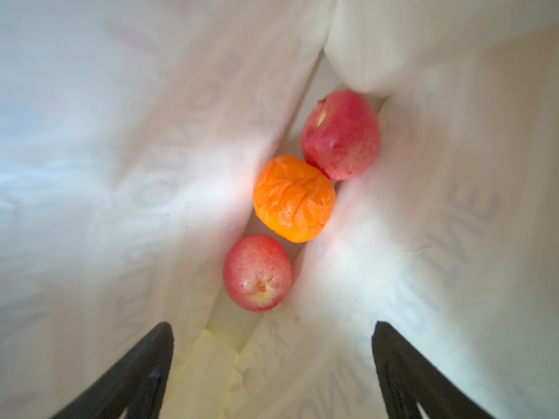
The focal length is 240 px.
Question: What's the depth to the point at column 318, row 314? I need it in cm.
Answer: It's 20.3 cm away.

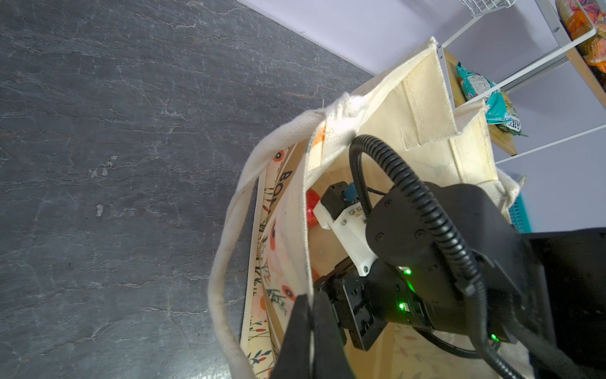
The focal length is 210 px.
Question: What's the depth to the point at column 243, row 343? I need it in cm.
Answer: It's 29.5 cm away.

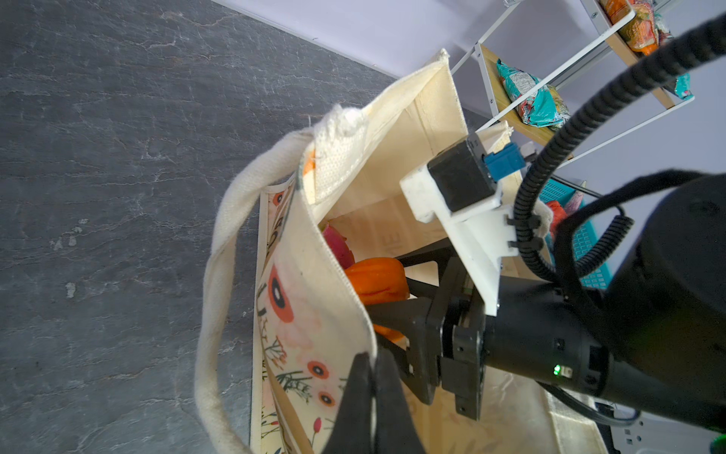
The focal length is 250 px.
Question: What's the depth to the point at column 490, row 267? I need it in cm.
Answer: It's 14.7 cm away.

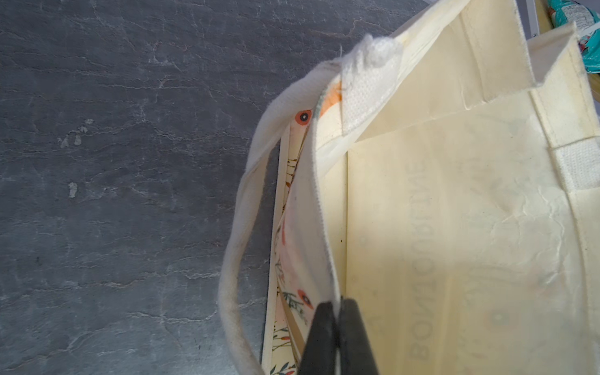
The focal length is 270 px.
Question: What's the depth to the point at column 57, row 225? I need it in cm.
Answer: It's 28.8 cm away.

